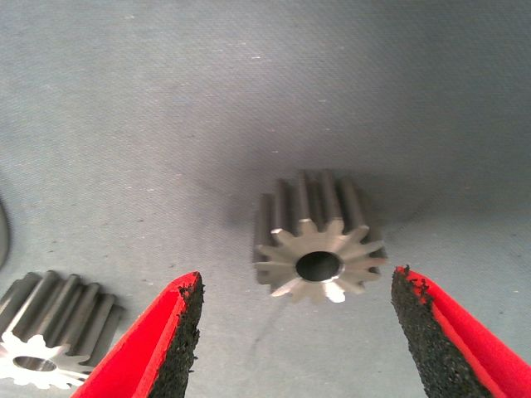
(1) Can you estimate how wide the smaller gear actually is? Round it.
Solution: About 4 centimetres, judging by the image.
